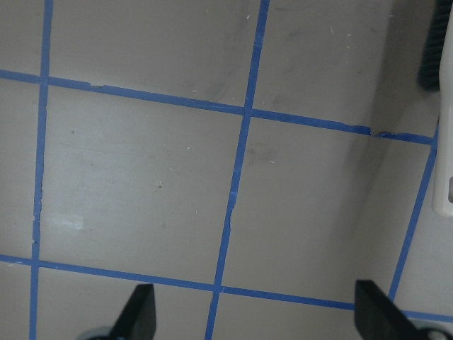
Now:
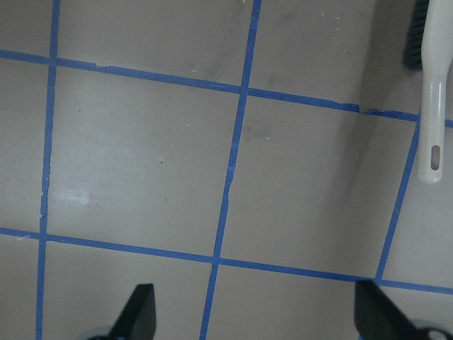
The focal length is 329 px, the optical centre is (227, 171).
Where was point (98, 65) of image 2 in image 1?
[92, 85]
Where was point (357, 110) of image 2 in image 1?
[368, 133]
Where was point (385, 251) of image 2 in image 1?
[396, 279]
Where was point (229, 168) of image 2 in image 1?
[231, 192]
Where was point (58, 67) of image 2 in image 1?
[50, 87]
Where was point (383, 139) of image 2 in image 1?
[395, 163]
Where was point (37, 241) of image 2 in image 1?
[29, 267]
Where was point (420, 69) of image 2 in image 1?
[437, 91]
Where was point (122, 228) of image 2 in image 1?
[118, 254]
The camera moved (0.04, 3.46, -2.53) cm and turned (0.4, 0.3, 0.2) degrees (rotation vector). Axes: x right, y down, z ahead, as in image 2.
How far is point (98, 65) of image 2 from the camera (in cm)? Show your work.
Same point in image 1: (92, 85)
Lens distortion: small
With the camera's turn undone = (92, 85) rotated by (-0.4, -0.3, -0.2) degrees = (90, 88)
Parallax in y = 88 - 65 = 23 px
Pixels from centre = 88 - 171 = -83 px
Depth = (focal length * move down - pixels from centre * move ahead) / parallax = (329 * 3.46 - (-83) * (-2.53)) / 23 = (1138.34 - 209.99) / 23 = 928.35 / 23 = 40.4 cm
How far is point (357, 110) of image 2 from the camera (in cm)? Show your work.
Same point in image 1: (368, 133)
Lens distortion: small
With the camera's turn undone = (368, 133) rotated by (-0.4, -0.3, -0.2) degrees = (366, 135)
Parallax in y = 135 - 110 = 25 px
Pixels from centre = 135 - 171 = -36 px
Depth = (focal length * move down - pixels from centre * move ahead) / parallax = (329 * 3.46 - (-36) * (-2.53)) / 25 = (1138.34 - 91.08) / 25 = 1047.26 / 25 = 41.9 cm
